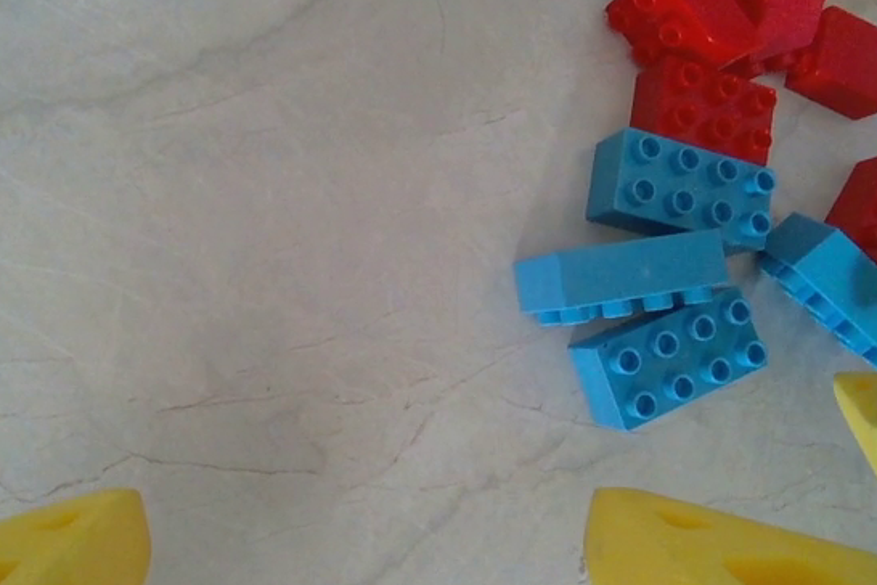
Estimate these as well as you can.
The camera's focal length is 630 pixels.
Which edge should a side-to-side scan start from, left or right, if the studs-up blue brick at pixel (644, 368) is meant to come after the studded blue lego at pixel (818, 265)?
Right.
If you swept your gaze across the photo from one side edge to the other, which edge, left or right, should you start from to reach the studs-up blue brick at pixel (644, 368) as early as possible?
Right.
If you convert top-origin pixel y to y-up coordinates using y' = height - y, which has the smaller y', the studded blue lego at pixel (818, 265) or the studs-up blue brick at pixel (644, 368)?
The studs-up blue brick.
